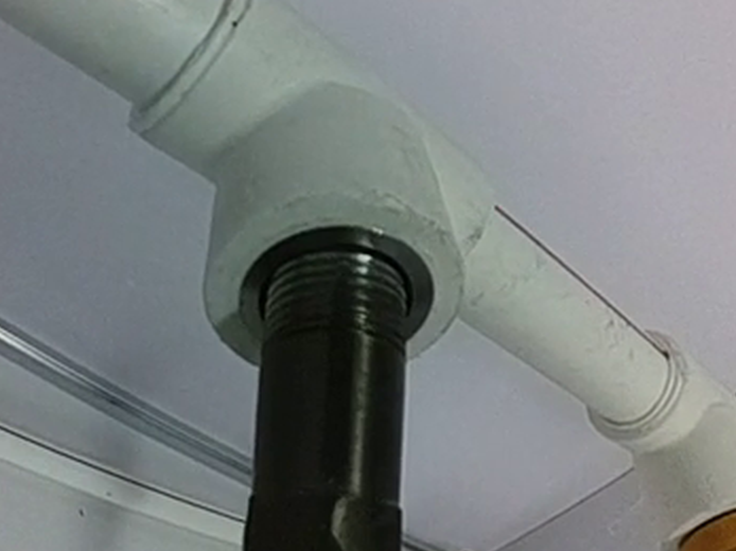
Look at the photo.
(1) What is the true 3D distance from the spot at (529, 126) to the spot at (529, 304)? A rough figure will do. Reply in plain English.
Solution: Straight-line distance, the spot at (529, 126) to the spot at (529, 304): 38 cm.
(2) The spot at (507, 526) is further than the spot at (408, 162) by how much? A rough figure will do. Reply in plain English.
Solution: Depth-wise, the spot at (507, 526) exceeds the spot at (408, 162) by 70 cm.
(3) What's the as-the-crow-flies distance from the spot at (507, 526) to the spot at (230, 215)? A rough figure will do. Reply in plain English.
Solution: A string stretched from the spot at (507, 526) to the spot at (230, 215) would measure 79 cm.
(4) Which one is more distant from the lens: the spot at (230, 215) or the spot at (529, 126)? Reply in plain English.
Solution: Given the spot at (230, 215) and the spot at (529, 126), the farther one from the lens is the spot at (529, 126).
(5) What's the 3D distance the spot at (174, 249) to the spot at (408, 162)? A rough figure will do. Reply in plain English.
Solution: A straight line from the spot at (174, 249) to the spot at (408, 162) would be 45 cm long.
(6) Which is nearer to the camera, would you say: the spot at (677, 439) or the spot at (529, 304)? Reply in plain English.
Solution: In the comparison between the spot at (677, 439) and the spot at (529, 304), the closer to the camera is the spot at (529, 304).
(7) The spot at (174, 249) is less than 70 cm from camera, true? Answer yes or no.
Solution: yes
